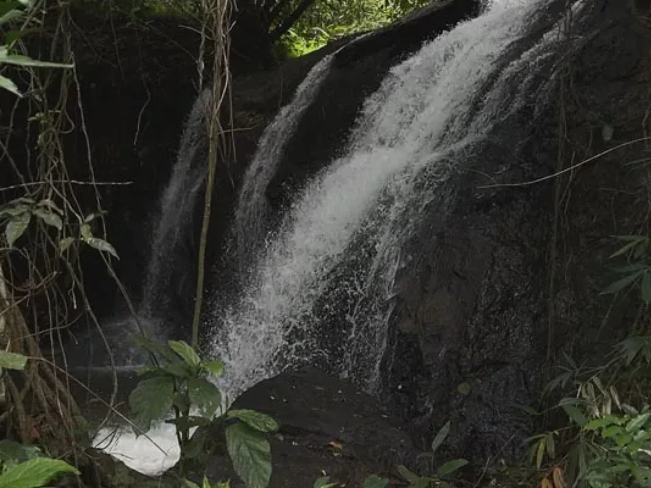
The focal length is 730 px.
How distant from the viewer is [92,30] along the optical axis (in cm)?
845

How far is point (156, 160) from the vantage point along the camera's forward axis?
913cm

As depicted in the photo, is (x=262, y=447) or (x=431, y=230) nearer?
(x=262, y=447)

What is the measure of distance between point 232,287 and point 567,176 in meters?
3.74

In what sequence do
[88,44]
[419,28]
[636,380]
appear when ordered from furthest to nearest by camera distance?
1. [419,28]
2. [88,44]
3. [636,380]

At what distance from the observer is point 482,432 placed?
14.1 feet

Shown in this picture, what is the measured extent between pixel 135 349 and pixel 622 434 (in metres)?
6.06

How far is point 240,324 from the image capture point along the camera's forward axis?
6.83m

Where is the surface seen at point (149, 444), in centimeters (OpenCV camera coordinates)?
(-123, 140, 512)

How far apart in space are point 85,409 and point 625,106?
163 inches

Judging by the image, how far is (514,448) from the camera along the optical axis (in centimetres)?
419

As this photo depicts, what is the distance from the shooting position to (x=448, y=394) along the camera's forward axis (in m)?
4.52

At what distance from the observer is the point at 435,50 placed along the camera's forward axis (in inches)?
304

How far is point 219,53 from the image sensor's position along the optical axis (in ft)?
6.88

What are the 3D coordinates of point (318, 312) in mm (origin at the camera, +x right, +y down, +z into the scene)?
(-59, 550, 5875)

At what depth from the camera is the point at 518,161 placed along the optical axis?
506cm

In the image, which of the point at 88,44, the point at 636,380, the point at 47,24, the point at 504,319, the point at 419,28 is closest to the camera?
the point at 636,380

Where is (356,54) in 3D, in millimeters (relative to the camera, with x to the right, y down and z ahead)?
(361, -2199, 8507)

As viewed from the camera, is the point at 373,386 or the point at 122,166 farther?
the point at 122,166

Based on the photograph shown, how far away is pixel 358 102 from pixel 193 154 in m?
2.23

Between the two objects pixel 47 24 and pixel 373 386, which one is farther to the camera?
pixel 47 24

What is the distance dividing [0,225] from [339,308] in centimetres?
370

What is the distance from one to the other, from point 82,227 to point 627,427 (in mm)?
1784
